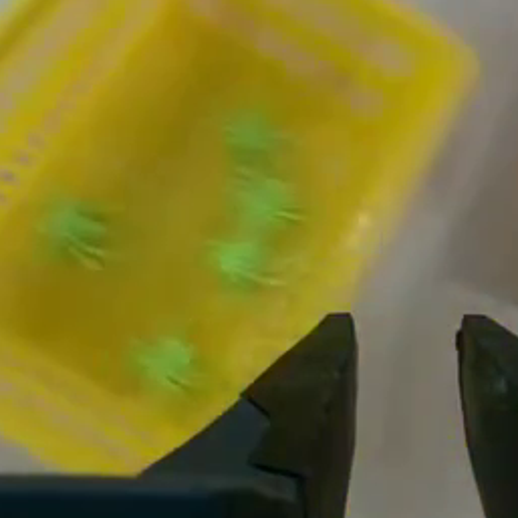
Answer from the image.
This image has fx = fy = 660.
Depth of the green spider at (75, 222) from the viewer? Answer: It's about 8 in away.
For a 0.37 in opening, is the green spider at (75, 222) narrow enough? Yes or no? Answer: No
